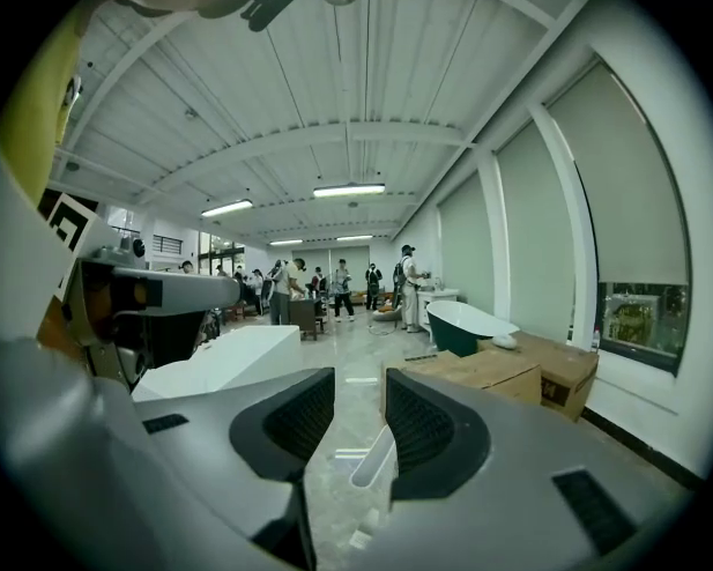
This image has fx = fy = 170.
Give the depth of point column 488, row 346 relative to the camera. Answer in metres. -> 1.06 m.
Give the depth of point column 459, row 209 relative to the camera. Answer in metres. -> 2.50 m.
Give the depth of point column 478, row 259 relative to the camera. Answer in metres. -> 2.16 m.
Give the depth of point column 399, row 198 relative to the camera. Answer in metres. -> 3.49 m.
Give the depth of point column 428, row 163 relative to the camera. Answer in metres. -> 2.37 m.
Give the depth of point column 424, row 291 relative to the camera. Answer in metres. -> 2.90 m.
